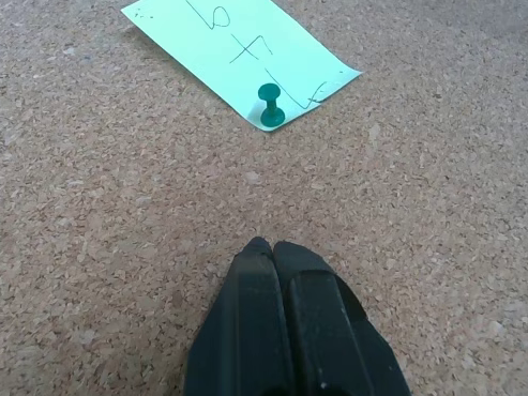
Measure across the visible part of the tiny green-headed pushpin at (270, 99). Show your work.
Actual size ≈ 1.4 cm
Edges: (269, 84), (273, 126)
Size in the image = sqrt((273 - 269)^2 + (126 - 84)^2) = 42 px
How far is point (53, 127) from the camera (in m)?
0.126
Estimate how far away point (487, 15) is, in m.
0.191
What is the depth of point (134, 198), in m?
0.114
